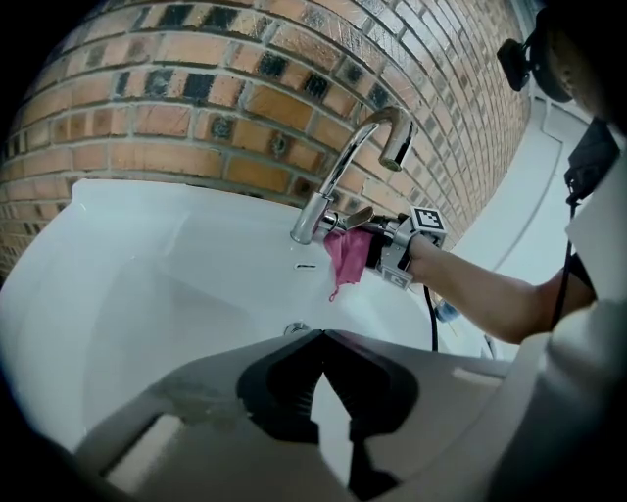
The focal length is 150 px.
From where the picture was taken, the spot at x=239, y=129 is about 18.4 centimetres away.
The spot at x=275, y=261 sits 26.8 centimetres from the camera.
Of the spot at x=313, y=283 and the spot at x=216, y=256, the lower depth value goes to the spot at x=216, y=256.
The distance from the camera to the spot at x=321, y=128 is 22.5 centimetres.
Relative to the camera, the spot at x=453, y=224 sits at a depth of 68.1 centimetres.
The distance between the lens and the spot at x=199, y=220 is 21.8 centimetres.
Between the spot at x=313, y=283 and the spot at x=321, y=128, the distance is 31.2 centimetres.
